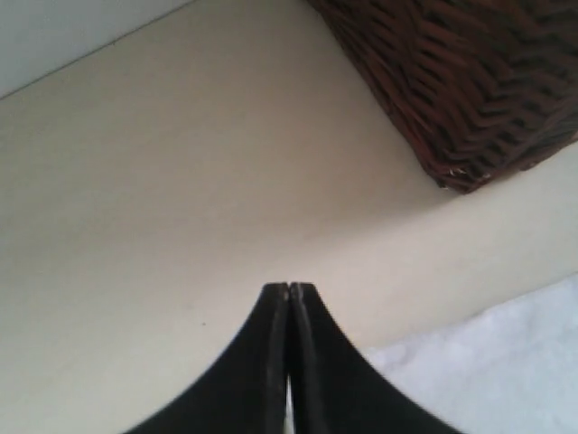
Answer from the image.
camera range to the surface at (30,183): 12.7 inches
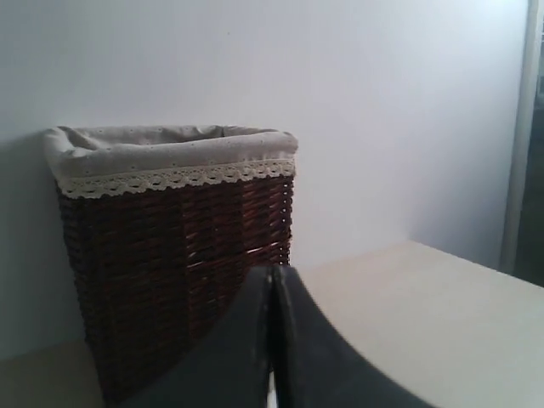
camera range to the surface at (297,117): 34.6 inches
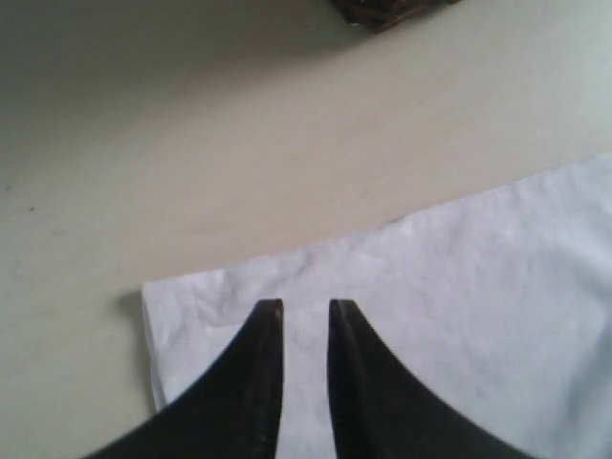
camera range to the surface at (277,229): 8.9 inches
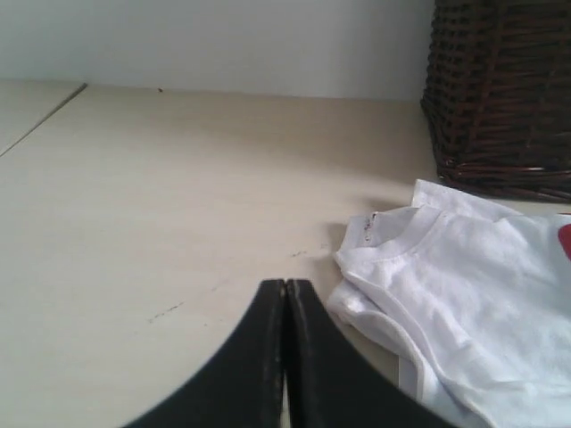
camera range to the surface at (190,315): 13.0 inches
